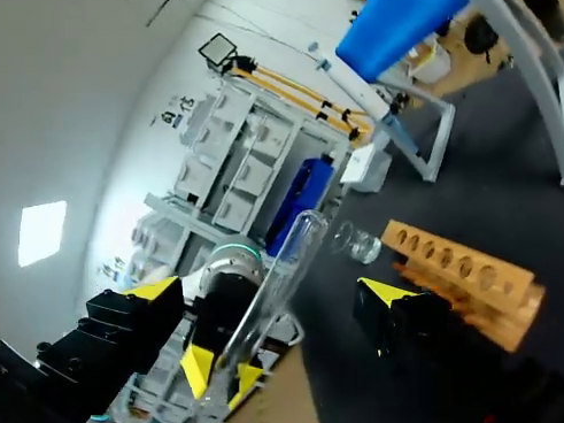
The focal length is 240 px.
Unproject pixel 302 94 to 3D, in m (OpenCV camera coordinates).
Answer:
(0.214, -1.144, 2.191)

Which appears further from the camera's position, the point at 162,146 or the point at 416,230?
the point at 162,146

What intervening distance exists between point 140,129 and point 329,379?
2702 millimetres

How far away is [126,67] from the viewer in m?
1.625

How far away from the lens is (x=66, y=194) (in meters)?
1.635

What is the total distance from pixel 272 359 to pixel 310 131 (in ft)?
7.634

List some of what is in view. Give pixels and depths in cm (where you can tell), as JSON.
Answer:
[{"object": "small clear glass vessel", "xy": [354, 241]}, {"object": "rack", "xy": [468, 266], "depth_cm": 17.5}, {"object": "tube", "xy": [286, 261]}]

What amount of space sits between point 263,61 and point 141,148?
160.2cm

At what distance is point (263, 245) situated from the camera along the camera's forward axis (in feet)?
7.392

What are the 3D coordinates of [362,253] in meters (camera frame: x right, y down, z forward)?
(0.161, 0.085, 0.462)

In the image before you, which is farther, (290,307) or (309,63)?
(309,63)

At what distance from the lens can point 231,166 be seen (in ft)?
7.221

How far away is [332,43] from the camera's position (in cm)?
223.9

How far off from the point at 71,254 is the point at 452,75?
4326 mm

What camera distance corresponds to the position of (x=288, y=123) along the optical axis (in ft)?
7.143

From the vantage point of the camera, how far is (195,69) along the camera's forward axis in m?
2.147

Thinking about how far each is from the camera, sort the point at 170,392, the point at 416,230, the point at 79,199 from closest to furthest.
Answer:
1. the point at 416,230
2. the point at 79,199
3. the point at 170,392

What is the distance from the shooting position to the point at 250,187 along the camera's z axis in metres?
1.800
